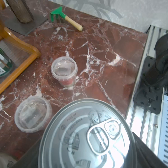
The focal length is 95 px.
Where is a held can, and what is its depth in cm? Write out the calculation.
Position in the image: (78, 125)
Opposite edges: (43, 133), (132, 133)
Size in the image = 132 - 43 = 89 px
Actual size ≈ 7.4 cm
Distance from the camera = focal length · actual size / size in the image = 95 · 7.4 / 89 = 7.9 cm
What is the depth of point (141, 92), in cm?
28.7
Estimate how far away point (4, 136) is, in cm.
22.9
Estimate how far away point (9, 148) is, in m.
0.219
